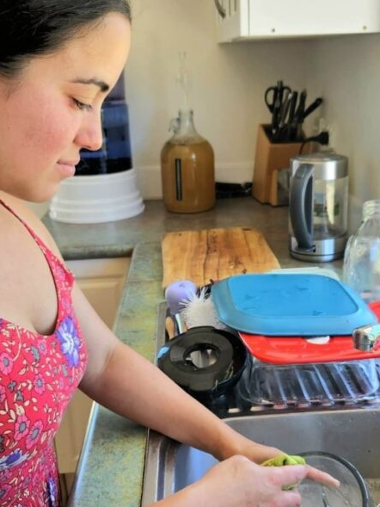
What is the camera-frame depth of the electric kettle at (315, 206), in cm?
147.9
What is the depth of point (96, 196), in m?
1.931
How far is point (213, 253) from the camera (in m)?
1.511
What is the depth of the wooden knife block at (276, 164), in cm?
198.7
